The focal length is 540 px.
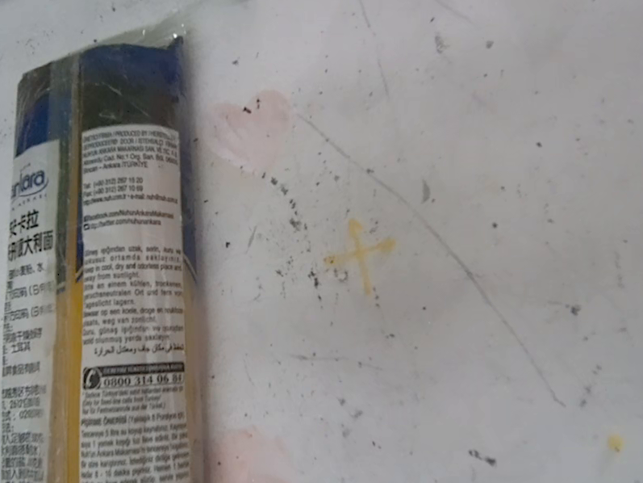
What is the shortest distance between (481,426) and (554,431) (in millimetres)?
22

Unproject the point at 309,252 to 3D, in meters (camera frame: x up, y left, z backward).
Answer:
(-0.004, 0.006, -0.206)

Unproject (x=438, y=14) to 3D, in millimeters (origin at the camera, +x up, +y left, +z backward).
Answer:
(80, -42, -213)

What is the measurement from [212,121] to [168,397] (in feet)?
0.342

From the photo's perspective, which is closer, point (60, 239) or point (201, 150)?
point (60, 239)

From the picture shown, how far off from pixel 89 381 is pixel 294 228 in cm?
9.0

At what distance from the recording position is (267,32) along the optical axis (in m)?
0.223

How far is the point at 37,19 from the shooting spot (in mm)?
241

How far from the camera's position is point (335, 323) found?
200mm

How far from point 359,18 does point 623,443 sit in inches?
6.42

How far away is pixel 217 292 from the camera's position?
20.8cm

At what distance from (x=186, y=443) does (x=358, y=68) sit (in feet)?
0.474

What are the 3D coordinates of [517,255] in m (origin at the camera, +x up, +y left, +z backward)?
(-0.005, -0.064, -0.196)

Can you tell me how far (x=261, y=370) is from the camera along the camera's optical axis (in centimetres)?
20.1

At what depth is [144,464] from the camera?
17.1 cm

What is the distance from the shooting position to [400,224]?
20.3cm

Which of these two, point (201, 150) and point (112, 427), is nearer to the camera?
point (112, 427)

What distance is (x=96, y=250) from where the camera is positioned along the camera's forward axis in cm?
18.2

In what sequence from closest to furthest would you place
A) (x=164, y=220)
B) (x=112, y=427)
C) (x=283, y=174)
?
(x=112, y=427), (x=164, y=220), (x=283, y=174)

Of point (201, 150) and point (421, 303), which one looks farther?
point (201, 150)

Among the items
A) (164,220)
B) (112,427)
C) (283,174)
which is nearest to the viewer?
(112,427)

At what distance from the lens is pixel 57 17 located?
23.9cm

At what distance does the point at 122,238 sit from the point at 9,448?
0.277 feet
